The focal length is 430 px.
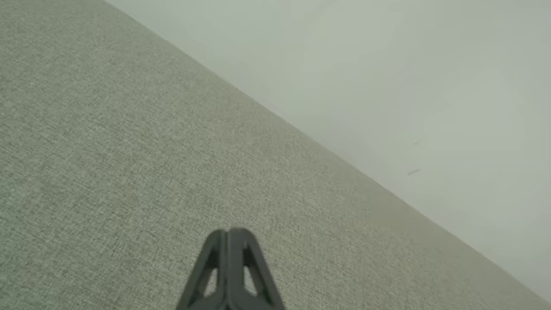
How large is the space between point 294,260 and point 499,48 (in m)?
0.479

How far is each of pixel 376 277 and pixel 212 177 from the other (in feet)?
0.431

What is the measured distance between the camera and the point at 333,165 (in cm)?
43.1

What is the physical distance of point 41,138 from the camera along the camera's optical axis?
0.678 ft

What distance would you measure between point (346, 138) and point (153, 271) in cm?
48.9

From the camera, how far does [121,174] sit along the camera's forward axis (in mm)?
219

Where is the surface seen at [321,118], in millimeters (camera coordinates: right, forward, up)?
(64, 631, 51)

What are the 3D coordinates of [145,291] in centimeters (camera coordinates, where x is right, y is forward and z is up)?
(-5.8, 17.8, -6.1)

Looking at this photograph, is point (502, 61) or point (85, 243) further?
point (502, 61)

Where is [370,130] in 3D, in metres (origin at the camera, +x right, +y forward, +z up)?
(0.133, 0.639, 0.033)

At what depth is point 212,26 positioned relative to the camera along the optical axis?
577 mm

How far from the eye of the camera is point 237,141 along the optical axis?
32.6 centimetres

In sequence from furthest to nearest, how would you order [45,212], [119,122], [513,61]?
[513,61] > [119,122] > [45,212]

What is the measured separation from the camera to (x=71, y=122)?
22.8 centimetres

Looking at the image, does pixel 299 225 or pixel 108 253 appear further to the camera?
pixel 299 225

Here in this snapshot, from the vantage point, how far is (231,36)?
581 mm

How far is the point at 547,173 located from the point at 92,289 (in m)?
0.690

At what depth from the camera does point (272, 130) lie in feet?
1.292

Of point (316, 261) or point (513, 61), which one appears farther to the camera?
point (513, 61)

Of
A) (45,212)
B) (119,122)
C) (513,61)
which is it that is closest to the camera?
(45,212)

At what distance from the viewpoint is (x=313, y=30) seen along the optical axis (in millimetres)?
580

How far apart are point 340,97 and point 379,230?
11.74 inches

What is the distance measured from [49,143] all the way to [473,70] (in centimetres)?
55.4
